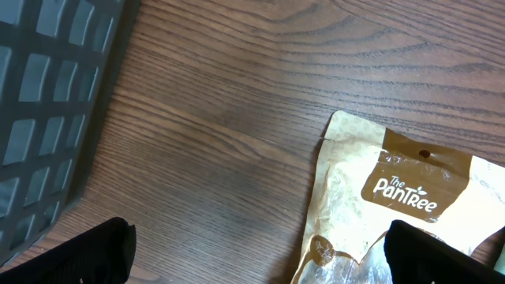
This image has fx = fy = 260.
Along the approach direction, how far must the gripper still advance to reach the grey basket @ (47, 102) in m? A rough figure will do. 0.08 m
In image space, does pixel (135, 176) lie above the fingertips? yes
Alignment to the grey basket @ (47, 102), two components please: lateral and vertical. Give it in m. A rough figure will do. left by 0.12 m / up by 0.03 m
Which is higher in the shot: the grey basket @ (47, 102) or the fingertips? the grey basket @ (47, 102)
